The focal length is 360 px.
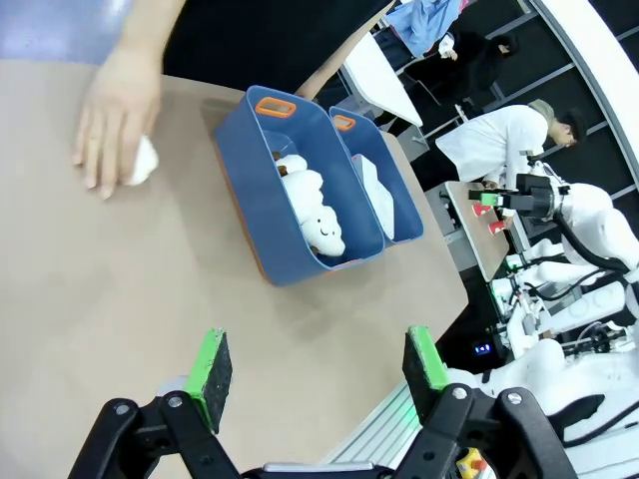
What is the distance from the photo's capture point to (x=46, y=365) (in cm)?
23.7

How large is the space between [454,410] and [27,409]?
317 millimetres

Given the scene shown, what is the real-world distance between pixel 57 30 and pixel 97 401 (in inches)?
67.98

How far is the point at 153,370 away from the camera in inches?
12.40

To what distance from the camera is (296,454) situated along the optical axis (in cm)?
39.3

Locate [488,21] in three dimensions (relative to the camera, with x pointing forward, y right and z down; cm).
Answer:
(338.6, 201.0, -265.2)

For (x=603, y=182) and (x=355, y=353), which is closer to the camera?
(x=355, y=353)

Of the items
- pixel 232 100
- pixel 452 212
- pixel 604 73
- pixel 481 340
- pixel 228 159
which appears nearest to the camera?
pixel 228 159

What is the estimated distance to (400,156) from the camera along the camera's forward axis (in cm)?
106.7

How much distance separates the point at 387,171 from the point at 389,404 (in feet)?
1.558

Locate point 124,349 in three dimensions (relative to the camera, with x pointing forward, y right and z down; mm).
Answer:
(302, -186, 100)

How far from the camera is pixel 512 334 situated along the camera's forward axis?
5.761ft

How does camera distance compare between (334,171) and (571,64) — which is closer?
(334,171)

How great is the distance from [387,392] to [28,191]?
586mm

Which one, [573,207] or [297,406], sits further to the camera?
[573,207]

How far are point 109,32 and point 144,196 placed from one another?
1.633 metres

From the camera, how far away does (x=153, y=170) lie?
0.405 meters

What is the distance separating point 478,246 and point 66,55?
86.38 inches

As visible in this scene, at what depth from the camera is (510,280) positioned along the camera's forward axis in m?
1.850

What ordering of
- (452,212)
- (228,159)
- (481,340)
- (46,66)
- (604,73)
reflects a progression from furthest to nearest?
(604,73), (481,340), (452,212), (228,159), (46,66)

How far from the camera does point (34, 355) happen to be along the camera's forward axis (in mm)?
231

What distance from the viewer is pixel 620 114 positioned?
270.0 cm

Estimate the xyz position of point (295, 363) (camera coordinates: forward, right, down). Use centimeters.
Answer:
(45.5, -3.2, 15.5)
